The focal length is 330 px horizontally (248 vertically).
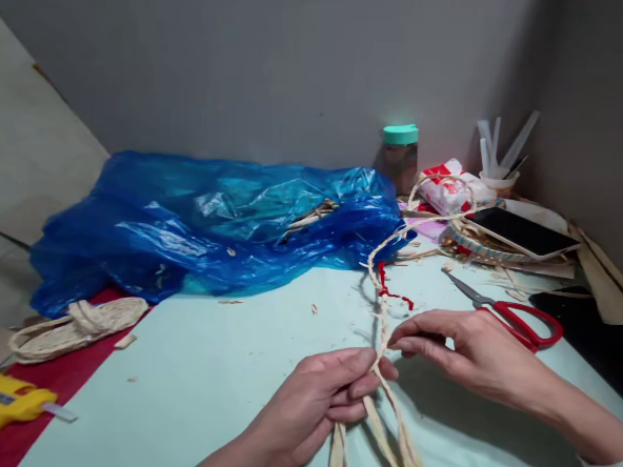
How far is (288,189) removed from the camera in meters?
0.532

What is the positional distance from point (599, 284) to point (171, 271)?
555 mm

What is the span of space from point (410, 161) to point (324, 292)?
1.193 feet

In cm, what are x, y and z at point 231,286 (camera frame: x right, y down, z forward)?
(-10.2, 9.7, 47.4)

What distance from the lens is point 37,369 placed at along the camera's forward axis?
1.343 ft

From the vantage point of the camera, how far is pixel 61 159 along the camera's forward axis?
162.9cm

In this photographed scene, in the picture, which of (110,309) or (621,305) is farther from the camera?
(110,309)

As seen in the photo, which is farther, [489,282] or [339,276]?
[339,276]

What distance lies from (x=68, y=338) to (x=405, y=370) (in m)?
0.385

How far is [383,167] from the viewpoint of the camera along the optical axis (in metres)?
0.625

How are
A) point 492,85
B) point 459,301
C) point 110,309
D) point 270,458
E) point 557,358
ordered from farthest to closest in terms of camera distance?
point 492,85 > point 110,309 > point 459,301 > point 557,358 > point 270,458

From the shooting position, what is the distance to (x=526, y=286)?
1.181 feet

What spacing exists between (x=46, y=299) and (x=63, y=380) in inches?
5.91

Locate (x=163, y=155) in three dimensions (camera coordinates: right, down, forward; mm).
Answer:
(-248, -180, 669)

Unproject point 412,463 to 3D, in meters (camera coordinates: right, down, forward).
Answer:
(0.071, 0.218, 0.208)

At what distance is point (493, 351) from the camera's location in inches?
7.72

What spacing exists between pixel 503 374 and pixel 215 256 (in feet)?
1.268

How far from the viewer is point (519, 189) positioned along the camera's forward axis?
0.544 metres

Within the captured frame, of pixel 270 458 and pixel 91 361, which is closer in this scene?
pixel 270 458

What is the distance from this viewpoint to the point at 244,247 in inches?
19.60

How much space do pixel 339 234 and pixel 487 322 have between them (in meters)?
0.294

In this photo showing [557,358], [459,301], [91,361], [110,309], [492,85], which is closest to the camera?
[557,358]

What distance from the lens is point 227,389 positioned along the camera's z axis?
0.339 metres
